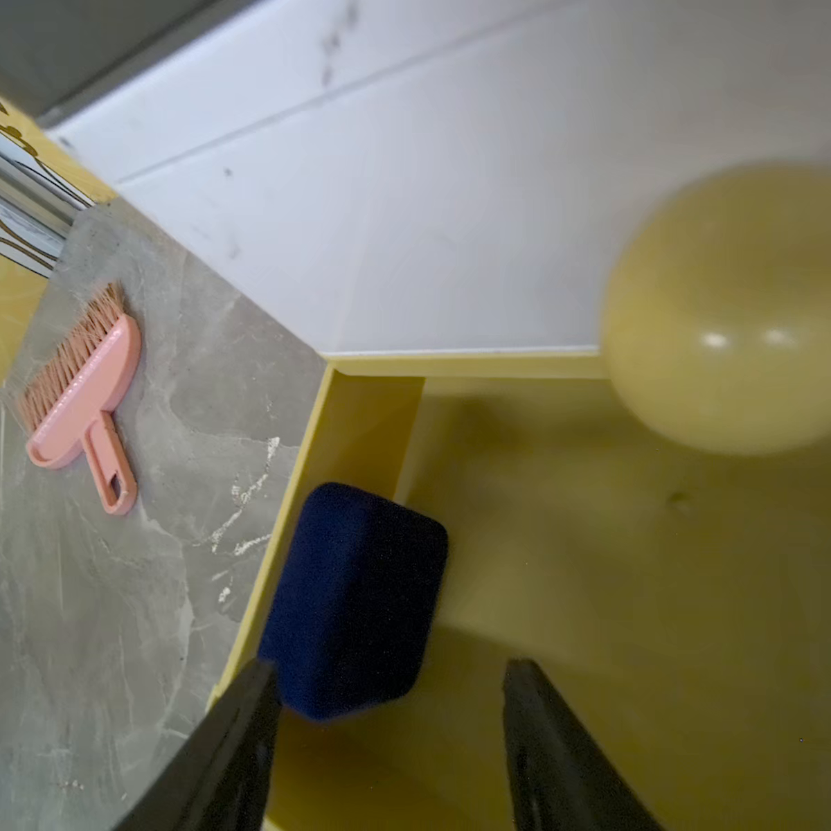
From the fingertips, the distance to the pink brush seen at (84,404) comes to 33.5 centimeters.
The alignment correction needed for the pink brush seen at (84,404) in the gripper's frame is 22.0 centimeters to the left and 5.7 centimeters down.
